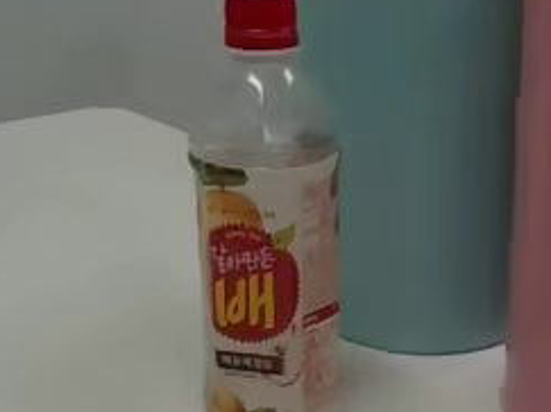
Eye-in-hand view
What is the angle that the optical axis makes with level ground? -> 20 deg
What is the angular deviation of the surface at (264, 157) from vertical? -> 24 deg
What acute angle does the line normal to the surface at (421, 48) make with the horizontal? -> 2 deg
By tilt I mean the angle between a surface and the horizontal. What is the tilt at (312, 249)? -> 89 deg
